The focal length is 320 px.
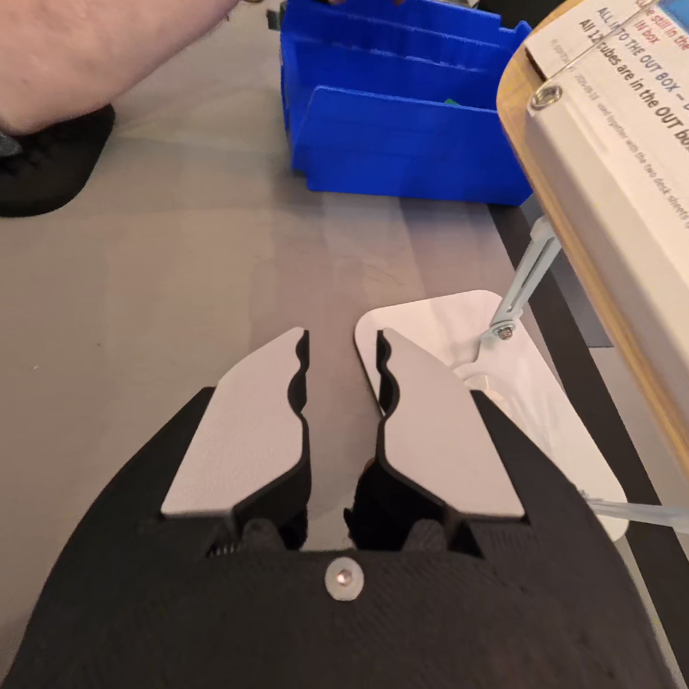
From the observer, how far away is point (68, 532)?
180 millimetres

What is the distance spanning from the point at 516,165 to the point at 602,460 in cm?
29.4

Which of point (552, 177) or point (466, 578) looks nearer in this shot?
point (466, 578)

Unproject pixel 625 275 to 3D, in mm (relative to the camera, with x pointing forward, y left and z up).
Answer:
(107, -92, 23)

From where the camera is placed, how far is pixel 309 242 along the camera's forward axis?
31.4 centimetres

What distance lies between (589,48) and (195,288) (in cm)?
27.6

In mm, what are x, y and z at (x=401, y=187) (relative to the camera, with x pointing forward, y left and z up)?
(354, -61, 168)

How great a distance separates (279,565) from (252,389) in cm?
5.0

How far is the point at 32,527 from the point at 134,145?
1.103 feet

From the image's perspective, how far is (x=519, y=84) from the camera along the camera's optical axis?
17.3 centimetres

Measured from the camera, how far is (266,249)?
301 mm

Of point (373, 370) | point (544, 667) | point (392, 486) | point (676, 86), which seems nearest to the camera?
point (544, 667)

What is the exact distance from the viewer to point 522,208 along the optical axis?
0.408 metres

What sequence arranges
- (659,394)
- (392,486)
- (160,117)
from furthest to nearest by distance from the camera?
(160,117) → (659,394) → (392,486)

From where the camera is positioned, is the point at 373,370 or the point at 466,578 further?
the point at 373,370

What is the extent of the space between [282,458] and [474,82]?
0.565m

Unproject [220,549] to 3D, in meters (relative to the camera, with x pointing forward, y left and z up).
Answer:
(0.061, 0.024, -0.039)

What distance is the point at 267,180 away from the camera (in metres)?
0.341

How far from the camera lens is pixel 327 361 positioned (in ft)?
0.855

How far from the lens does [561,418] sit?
0.274 meters

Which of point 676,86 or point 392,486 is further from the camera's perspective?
point 676,86

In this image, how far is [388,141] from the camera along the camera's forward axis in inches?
11.85

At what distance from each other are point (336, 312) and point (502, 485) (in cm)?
22.8
